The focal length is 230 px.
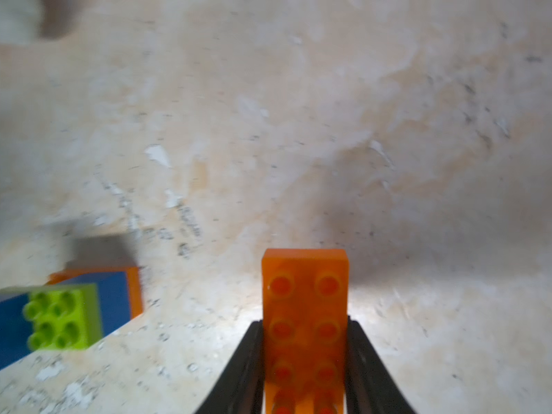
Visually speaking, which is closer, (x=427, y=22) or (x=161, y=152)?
(x=427, y=22)

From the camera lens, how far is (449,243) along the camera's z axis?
0.123 m

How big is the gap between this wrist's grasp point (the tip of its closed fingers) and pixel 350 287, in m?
0.056

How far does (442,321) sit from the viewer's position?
0.128m

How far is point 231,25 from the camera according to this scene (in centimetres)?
14.2

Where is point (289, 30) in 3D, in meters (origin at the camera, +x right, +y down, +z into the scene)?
(0.009, -0.096, 0.134)

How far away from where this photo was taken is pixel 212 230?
157mm

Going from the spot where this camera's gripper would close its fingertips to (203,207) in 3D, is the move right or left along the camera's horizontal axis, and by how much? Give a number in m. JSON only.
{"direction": "left", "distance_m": 0.056}

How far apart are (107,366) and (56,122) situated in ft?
0.555

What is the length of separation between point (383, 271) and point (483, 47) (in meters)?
0.125

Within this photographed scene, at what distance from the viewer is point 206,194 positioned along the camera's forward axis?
6.15 inches

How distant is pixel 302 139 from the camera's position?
0.138 meters

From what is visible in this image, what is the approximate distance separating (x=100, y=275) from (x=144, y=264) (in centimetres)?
2.4

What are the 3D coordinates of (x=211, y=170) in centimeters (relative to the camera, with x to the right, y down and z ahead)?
(-4.0, -2.2, 15.4)

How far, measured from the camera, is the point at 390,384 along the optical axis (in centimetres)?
5.9

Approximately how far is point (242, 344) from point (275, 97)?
121 millimetres

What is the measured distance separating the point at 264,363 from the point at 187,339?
0.360ft

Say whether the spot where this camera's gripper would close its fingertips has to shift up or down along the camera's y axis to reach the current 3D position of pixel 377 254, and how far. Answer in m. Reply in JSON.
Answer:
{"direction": "up", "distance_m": 0.022}

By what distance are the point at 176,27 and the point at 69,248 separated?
0.165 meters

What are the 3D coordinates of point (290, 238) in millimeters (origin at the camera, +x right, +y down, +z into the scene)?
(10, 18, 145)

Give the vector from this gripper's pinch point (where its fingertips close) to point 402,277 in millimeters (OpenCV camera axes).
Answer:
(65, -10, 35)

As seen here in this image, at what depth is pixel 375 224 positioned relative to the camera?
0.132 m

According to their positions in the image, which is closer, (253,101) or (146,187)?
(253,101)

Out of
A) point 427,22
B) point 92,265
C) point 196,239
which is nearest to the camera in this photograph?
point 427,22

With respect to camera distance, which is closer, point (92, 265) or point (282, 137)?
point (282, 137)

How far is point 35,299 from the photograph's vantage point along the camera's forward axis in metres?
0.136

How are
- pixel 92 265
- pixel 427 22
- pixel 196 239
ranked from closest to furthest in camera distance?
pixel 427 22 → pixel 196 239 → pixel 92 265
